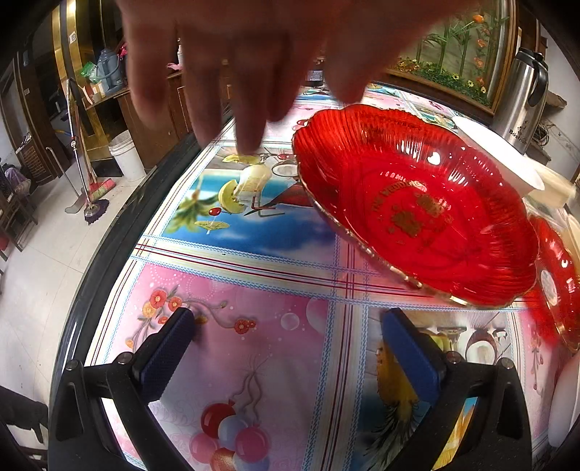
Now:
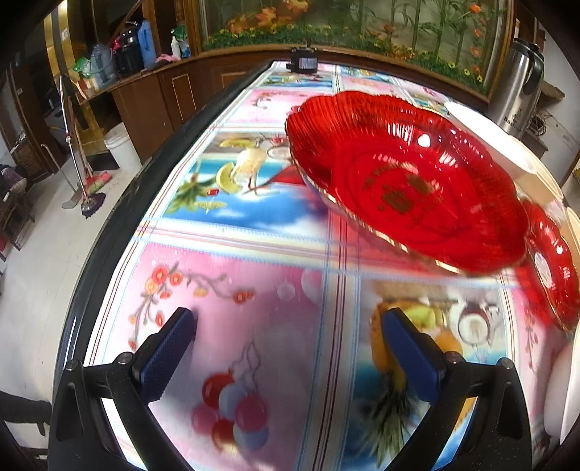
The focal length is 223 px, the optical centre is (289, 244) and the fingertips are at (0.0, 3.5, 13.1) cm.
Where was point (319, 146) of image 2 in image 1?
[326, 163]
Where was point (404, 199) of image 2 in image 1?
[413, 220]
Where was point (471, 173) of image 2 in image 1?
[481, 192]
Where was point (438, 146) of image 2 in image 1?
[447, 163]
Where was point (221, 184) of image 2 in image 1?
[223, 202]
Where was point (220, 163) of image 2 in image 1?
[222, 180]
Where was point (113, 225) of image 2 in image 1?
[114, 236]
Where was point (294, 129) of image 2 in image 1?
[301, 145]
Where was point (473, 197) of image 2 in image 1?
[483, 217]
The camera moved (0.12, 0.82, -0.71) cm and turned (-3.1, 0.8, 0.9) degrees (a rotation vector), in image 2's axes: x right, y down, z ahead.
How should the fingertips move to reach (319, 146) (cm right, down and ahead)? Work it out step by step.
Same point in image 1: (326, 163)
Lens distortion: small
Without the rotation = (326, 163) rotated by (3.1, -0.8, -0.9) degrees = (322, 149)
Shift in x = 322 - 319 = 3 px, too small to triangulate
Estimated depth: about 17.1 cm
Right of the camera: about 2.5 cm
Down from the camera: about -8.1 cm
Offset = (right, down, depth) - fingertips = (2.5, -8.1, 17.1) - (0.0, 3.5, 13.1) = (2.5, -11.6, 4.0) cm
If I closed now, would that point be between the fingertips? no
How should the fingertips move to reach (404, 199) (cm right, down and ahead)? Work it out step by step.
Same point in image 1: (413, 220)
Lens distortion: too large to triangulate
Estimated depth: about 15.9 cm
Right of the camera: about 9.2 cm
Down from the camera: about -3.6 cm
Offset = (right, down, depth) - fingertips = (9.2, -3.6, 15.9) - (0.0, 3.5, 13.1) = (9.2, -7.1, 2.8) cm
If I closed now, would that point be between the fingertips? no
